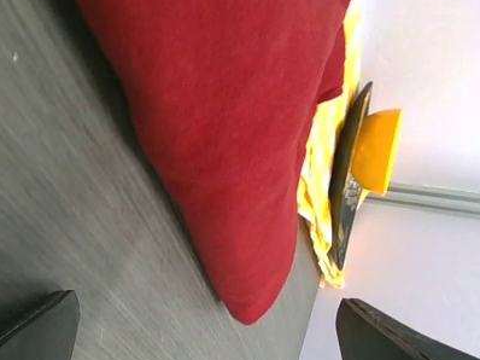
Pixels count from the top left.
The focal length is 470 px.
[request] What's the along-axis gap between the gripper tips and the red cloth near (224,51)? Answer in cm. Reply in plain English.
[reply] That'd be 5.0 cm.
